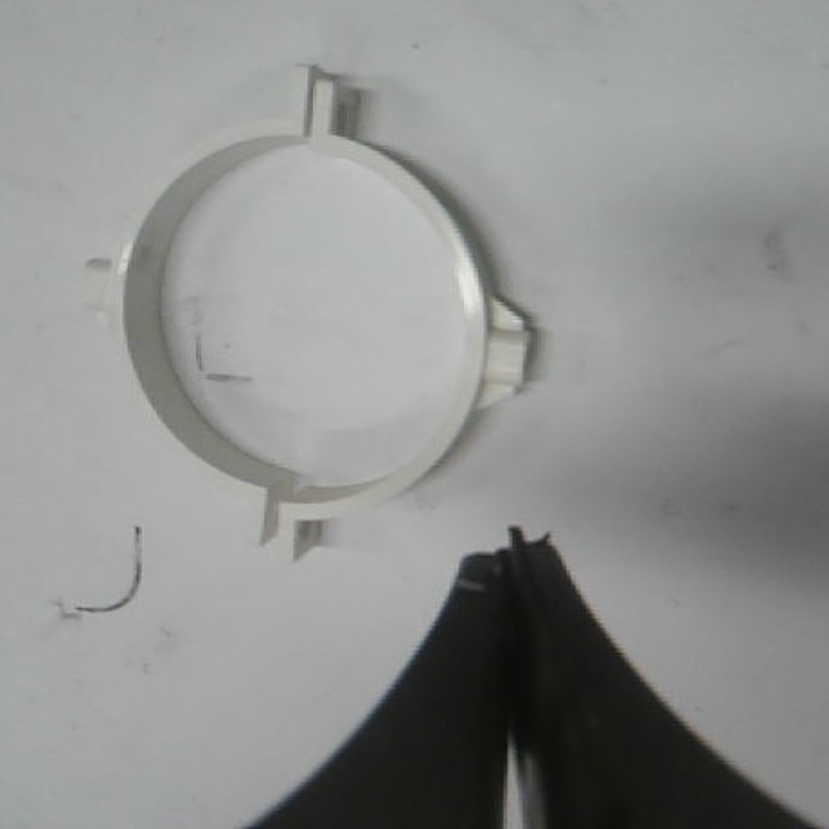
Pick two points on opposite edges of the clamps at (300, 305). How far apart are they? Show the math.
Actual span ≈ 12.0 cm
Edge pixels: (187, 169), (436, 467)
Span in pixels = √((436 - 187)² + (467 - 169)²) = 388 px
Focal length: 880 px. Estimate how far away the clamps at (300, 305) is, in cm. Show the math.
Distance = focal length · actual span / span in pixels = 880 · 12.0 / 388 = 27.2 cm
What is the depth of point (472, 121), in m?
0.273
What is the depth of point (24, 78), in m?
0.298
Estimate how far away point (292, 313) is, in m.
0.291
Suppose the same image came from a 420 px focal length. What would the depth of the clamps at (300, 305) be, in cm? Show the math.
Distance = focal length · actual span / span in pixels = 420 · 12.0 / 388 = 13.0 cm
